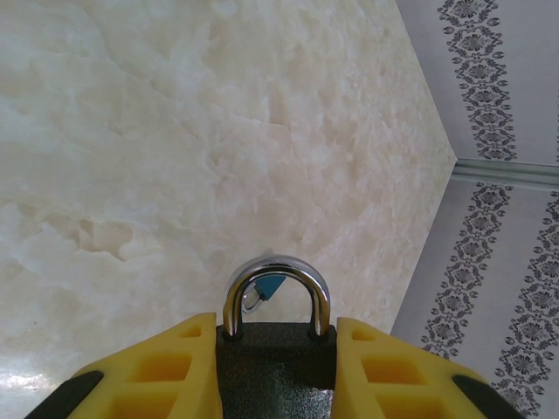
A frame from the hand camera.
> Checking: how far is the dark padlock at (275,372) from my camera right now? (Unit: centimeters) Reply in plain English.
The z-distance from the camera to the dark padlock at (275,372) is 8.6 centimeters.
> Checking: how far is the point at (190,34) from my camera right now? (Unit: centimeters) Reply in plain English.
The z-distance from the camera to the point at (190,34) is 26.4 centimeters.
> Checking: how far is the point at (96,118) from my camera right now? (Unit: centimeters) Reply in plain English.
The z-distance from the camera to the point at (96,118) is 23.0 centimeters.
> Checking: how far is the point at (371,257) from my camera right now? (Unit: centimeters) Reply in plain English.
The z-distance from the camera to the point at (371,257) is 55.1 centimeters.
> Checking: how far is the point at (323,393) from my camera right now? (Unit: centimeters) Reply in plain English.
The z-distance from the camera to the point at (323,393) is 8.9 centimeters.
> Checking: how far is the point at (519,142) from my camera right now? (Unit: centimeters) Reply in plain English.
The z-distance from the camera to the point at (519,142) is 64.4 centimeters.
